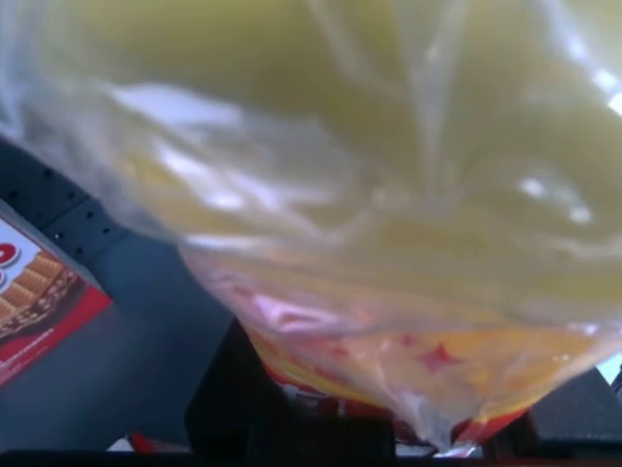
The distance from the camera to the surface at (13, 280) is 275 mm.
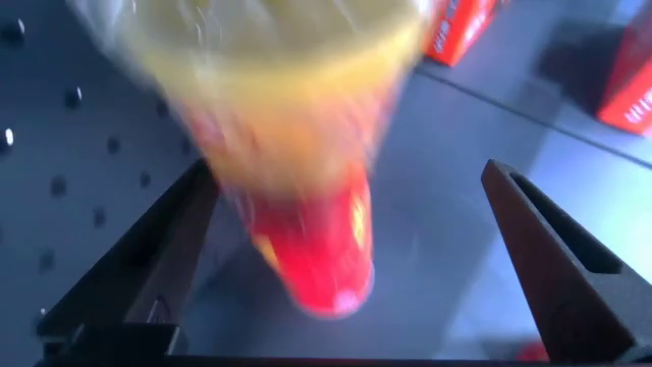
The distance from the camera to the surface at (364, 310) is 233 mm.
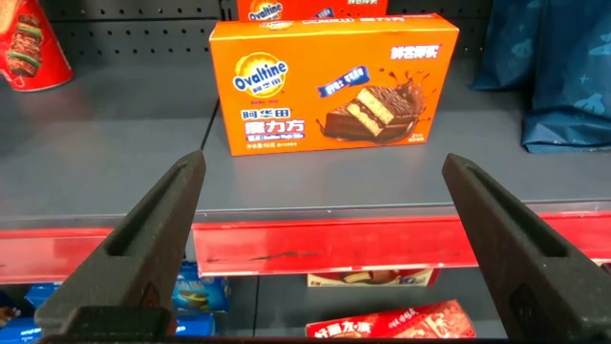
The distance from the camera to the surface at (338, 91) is 245 mm.
